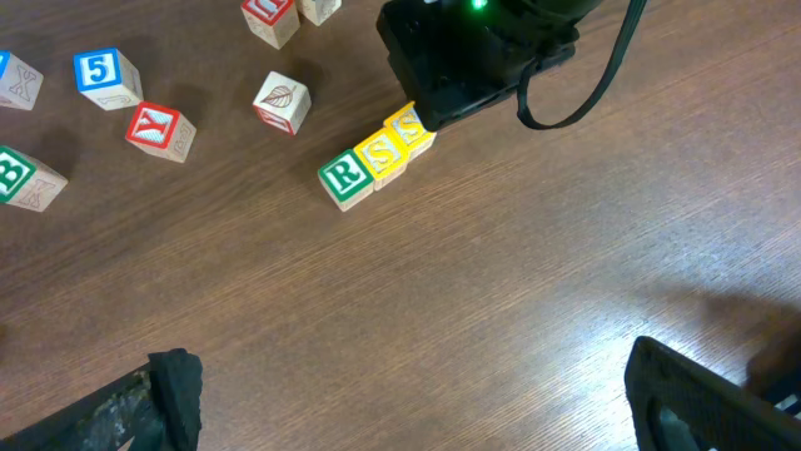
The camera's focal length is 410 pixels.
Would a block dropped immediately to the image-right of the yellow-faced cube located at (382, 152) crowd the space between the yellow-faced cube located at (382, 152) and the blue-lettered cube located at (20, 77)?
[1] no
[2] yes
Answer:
1
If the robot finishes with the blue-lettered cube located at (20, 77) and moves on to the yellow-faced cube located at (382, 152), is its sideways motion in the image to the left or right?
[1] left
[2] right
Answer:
2
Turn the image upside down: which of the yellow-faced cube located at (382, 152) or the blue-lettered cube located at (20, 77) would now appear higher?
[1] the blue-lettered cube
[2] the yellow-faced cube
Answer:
2
